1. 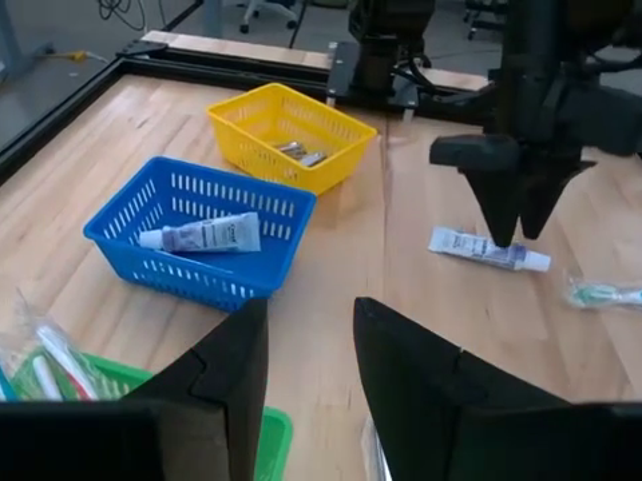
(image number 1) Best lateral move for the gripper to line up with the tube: right.
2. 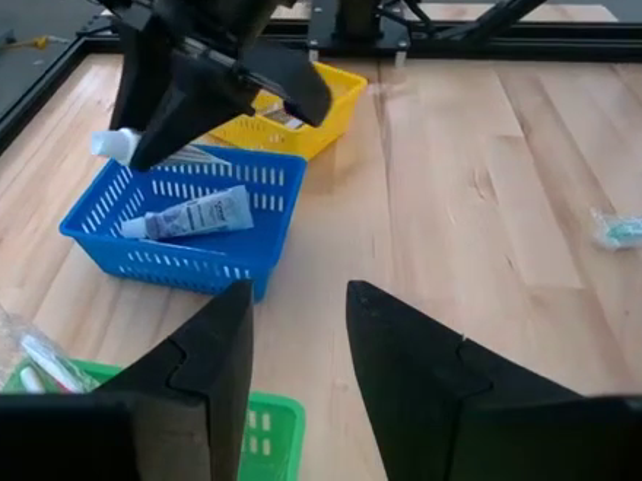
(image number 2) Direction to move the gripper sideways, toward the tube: left.
